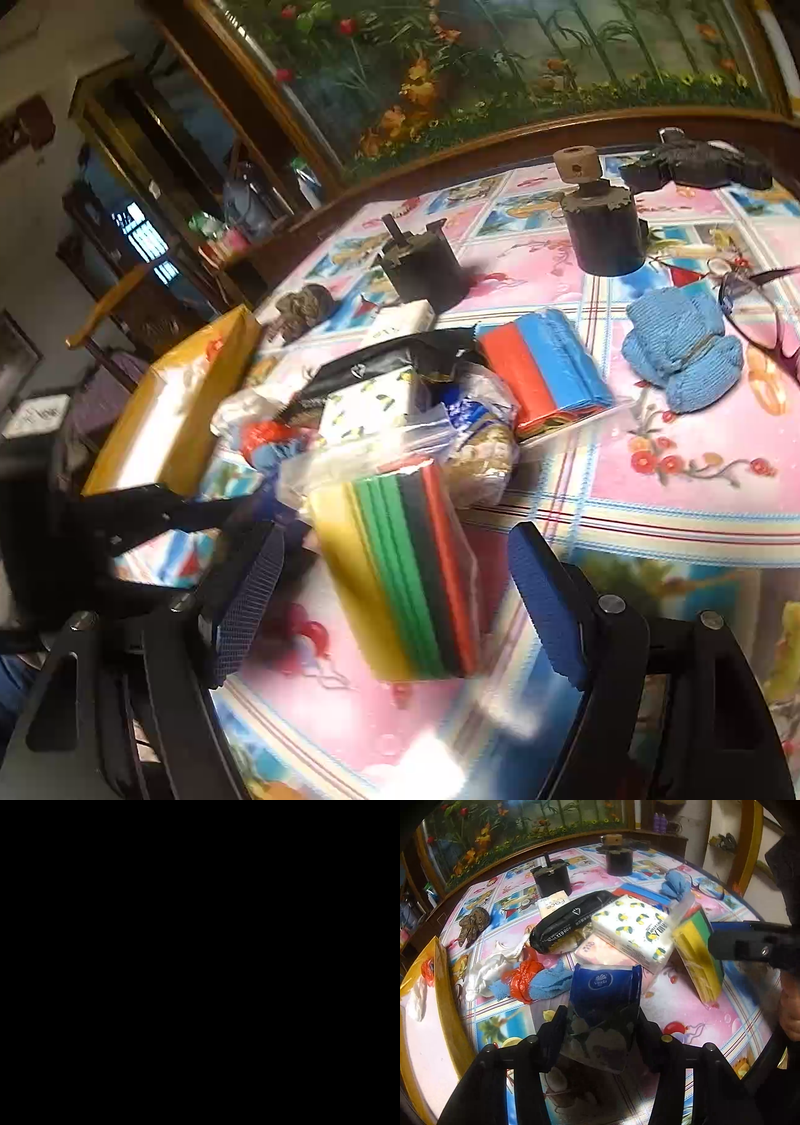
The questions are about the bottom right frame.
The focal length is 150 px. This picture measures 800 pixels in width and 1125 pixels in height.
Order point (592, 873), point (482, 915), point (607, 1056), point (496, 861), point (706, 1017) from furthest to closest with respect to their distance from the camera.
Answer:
point (496, 861) → point (592, 873) → point (482, 915) → point (706, 1017) → point (607, 1056)

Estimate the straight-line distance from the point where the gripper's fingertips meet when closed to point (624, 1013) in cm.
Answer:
4.3

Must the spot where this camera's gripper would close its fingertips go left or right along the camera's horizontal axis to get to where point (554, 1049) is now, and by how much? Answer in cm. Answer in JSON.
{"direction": "left", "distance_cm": 2.6}

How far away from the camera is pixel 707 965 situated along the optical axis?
106mm

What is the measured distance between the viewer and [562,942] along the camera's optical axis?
0.537 ft

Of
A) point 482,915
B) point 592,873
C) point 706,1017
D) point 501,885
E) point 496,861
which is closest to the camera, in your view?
point 706,1017

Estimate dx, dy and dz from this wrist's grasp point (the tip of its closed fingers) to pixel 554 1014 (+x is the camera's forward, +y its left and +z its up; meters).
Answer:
(0.006, 0.043, -0.008)

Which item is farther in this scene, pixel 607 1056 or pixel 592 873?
pixel 592 873

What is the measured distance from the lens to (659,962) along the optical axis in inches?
4.32

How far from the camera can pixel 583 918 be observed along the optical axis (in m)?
0.165

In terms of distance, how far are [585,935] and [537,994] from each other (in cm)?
8.4

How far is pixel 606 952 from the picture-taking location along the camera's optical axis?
0.141 metres

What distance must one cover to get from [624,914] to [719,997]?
135mm

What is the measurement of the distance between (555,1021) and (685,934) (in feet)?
0.351

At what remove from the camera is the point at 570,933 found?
0.540 feet

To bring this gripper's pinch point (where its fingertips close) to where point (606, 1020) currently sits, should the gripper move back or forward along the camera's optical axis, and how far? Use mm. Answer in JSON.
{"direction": "back", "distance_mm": 39}

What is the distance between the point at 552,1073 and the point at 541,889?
0.257m

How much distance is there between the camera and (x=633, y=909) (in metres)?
0.132

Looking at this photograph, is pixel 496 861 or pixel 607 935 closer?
pixel 607 935

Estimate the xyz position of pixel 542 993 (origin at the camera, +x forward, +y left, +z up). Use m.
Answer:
(0.130, 0.051, -0.022)

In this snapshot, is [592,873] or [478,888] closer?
[592,873]

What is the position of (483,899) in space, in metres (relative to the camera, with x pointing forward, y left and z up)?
(0.323, 0.344, 0.204)

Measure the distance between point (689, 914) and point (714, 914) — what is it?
0.555 feet

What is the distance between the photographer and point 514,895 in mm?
289

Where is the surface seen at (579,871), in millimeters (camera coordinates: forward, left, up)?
(312, 47, 231)

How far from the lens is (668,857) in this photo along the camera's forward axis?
0.360 metres

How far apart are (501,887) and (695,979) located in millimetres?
509
